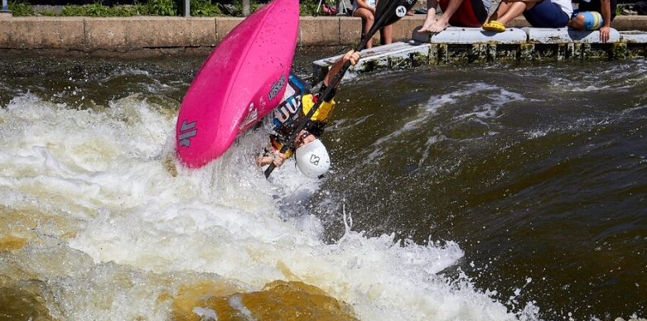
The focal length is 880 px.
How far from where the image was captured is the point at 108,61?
28.0 feet

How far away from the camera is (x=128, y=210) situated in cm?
460

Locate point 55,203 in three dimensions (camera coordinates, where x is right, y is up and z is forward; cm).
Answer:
(-137, -22, 452)

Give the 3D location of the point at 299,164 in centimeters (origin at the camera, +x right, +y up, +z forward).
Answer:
(-14, -2, 524)

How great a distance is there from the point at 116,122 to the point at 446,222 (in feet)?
8.96

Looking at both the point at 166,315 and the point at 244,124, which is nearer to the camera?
the point at 166,315

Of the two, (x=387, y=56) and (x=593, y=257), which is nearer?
(x=593, y=257)

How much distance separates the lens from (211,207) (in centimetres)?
473

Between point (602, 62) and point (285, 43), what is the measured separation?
12.7ft

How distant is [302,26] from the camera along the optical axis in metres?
9.39

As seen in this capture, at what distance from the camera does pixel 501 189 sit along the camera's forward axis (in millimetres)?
4800

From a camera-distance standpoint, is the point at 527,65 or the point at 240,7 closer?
the point at 527,65

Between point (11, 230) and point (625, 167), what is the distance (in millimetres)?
3209

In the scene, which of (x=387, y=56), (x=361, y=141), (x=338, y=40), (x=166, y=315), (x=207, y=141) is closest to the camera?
(x=166, y=315)

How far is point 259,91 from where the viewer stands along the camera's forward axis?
505 cm

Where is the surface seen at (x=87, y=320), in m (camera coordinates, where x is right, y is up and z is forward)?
(-0.90, -0.61, 3.36)

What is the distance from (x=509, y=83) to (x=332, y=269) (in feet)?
11.2

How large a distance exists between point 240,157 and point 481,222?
1.53m

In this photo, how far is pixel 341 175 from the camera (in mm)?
5391

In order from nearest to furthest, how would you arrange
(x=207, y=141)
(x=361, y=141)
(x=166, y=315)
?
(x=166, y=315) → (x=207, y=141) → (x=361, y=141)

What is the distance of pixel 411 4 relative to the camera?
608cm

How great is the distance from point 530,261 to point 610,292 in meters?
0.41

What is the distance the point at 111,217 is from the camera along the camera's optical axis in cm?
437
